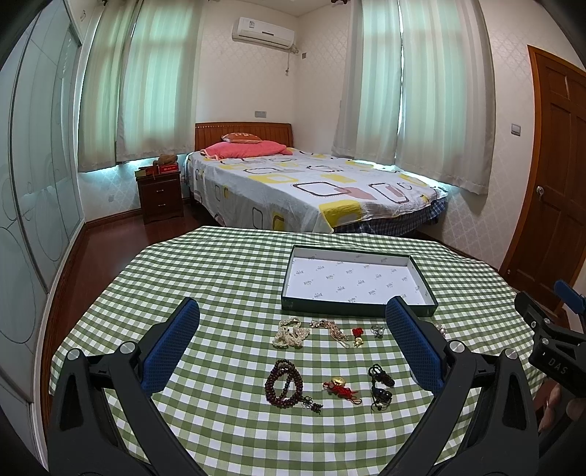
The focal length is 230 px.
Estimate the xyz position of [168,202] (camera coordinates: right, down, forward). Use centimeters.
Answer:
(-125.8, -33.9, 201.1)

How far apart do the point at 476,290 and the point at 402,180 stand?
125.0cm

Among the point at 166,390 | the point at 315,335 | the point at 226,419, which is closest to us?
the point at 226,419

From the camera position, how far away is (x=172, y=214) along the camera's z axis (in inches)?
81.88

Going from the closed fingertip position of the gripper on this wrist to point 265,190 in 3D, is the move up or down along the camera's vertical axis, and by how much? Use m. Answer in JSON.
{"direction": "up", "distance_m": 0.245}

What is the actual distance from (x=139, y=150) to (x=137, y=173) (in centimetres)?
33.4

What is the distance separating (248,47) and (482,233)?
10.774ft

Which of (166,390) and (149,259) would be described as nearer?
(166,390)

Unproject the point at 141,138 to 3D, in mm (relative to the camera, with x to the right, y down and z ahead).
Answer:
(-1572, -1010, 1783)

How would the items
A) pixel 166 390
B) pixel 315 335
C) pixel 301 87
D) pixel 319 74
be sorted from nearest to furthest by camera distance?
pixel 166 390 < pixel 315 335 < pixel 319 74 < pixel 301 87

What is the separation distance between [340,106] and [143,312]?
8.172ft

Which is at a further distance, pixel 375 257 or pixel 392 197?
pixel 392 197

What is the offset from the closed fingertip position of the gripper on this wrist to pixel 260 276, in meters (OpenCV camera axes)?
(-0.076, 0.059, 0.393)

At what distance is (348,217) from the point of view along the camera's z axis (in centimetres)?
86.6

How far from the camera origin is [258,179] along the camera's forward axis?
3.779 feet

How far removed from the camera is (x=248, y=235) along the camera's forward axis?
0.750m

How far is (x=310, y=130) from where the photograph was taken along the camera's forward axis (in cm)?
272.5

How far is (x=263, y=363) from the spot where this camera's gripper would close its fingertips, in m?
0.250

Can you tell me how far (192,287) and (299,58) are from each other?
3314mm

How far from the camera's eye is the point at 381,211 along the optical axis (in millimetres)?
1009

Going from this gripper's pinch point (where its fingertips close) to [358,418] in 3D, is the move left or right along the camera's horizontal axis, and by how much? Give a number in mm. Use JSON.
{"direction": "right", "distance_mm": 90}

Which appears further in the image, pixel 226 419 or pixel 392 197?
pixel 392 197

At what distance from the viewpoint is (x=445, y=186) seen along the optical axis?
5.119ft

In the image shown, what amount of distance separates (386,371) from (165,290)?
0.477 m

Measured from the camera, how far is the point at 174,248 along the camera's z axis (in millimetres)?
613

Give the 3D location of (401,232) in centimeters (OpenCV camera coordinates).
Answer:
(65.0, -2.2, 125.2)

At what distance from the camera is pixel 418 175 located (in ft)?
5.591
